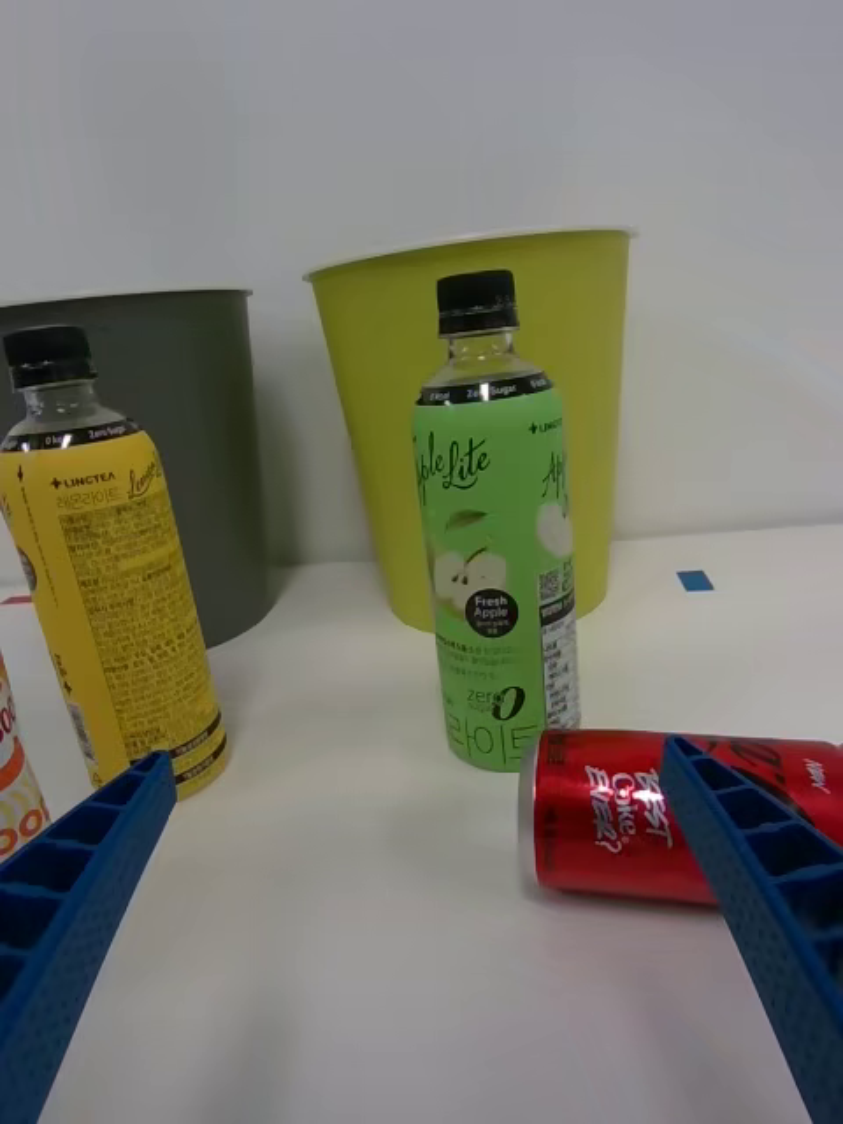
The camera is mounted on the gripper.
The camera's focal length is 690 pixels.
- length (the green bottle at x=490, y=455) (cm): 20.4
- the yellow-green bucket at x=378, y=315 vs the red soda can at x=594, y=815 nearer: red soda can
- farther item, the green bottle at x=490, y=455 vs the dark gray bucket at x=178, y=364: dark gray bucket
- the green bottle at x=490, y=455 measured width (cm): 5.7
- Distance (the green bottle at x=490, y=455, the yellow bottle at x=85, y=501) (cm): 15.6
